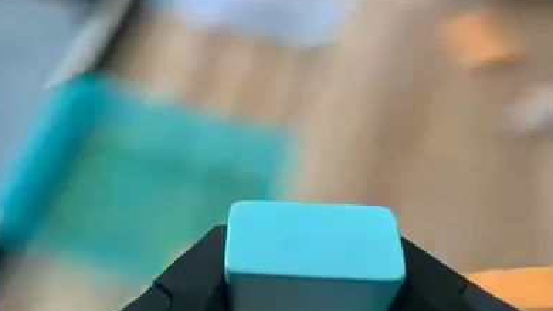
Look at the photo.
Operator: Is the surface at column 121, row 6 further away from the camera than the surface at column 211, row 213? True or false?
Robot: True.
Operator: Say which is nearer to the lens: the surface at column 73, row 191 or the surface at column 277, row 90.
Robot: surface at column 73, row 191
Operator: Say the depth of the surface at column 153, row 203. Report lengths in cm. Just the number.
Robot: 36.7
